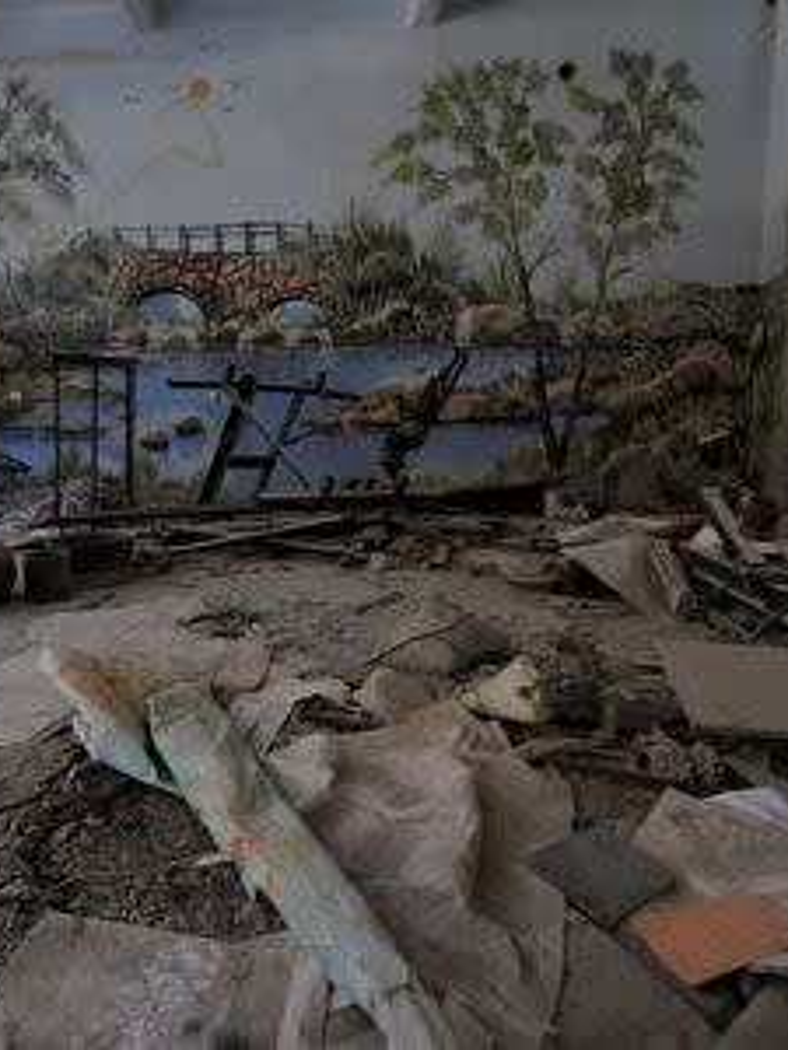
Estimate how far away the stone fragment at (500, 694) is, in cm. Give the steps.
Edges: (460, 698), (548, 698)
Real span ≈ 25.5 cm
Span in the image = 548 − 460 = 88 px
Focal length ≈ 780 px
Distance = focal length × real span ÷ span in the image = 780 × 25.5 ÷ 88 = 226.0 cm
